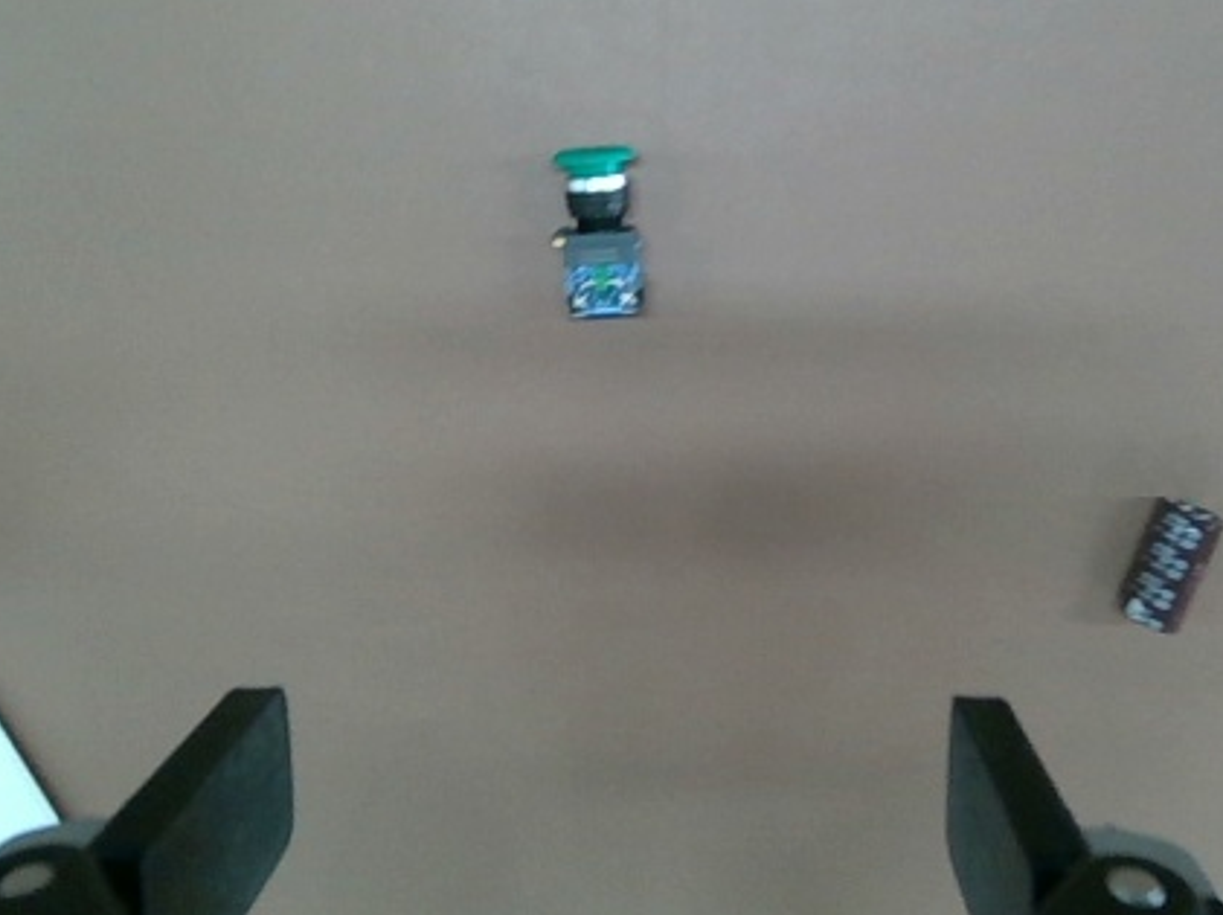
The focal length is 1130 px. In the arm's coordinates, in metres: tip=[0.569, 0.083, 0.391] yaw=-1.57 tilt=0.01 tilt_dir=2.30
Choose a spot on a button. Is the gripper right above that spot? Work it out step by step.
Button: at (602, 228)
Spot straight below the gripper: (682, 337)
Offset right in the image ≈ -0.036 m
Offset up in the image ≈ 0.055 m
Image right, in the arm's axes = (cos(yaw), sin(yaw)) = (cos(-1.57), sin(-1.57)) = (0.001, -1.000)
Image up, in the arm's axes = (-sin(yaw), cos(yaw)) = (1.000, 0.001)
Move = offset right × image right + offset up × image up = -0.036 × (0.001, -1.000) + 0.055 × (1.000, 0.001) = (0.055, 0.036) m
New position = tip + move = (0.569, 0.083) + (0.055, 0.036) = (0.624, 0.119) m
Length of the move = √(0.055² + 0.036²) = 0.066 m
Lined up (within 0.02 m)? 0.066 ≥ 0.02, so no
